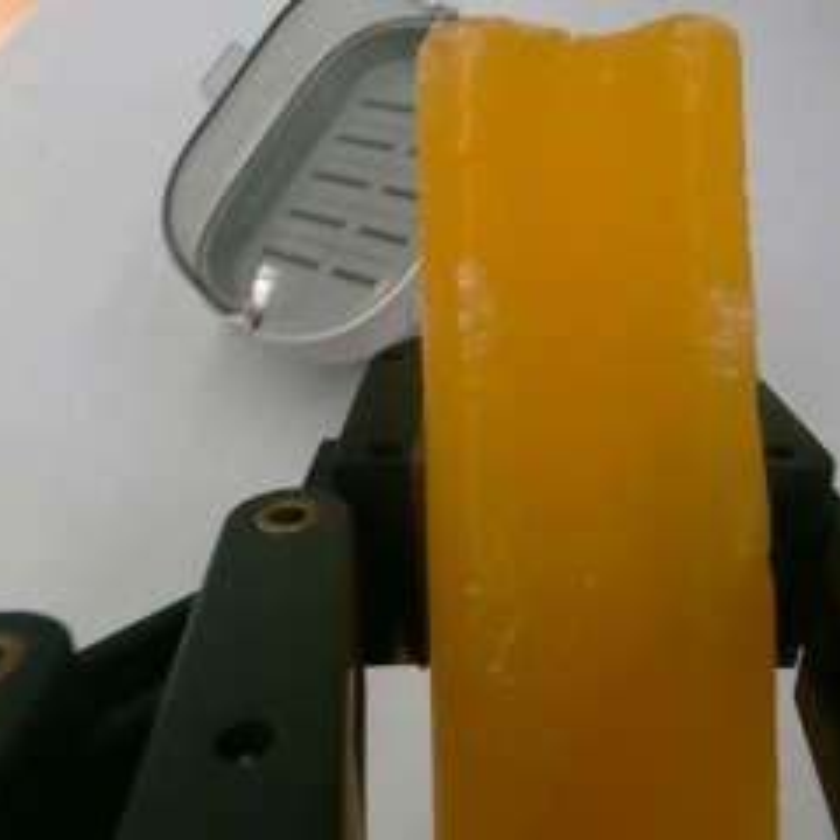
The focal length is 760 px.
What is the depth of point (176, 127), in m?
0.308
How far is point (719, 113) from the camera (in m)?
0.081
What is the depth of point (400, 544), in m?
0.084
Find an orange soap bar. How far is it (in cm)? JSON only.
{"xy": [593, 435], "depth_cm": 7.7}
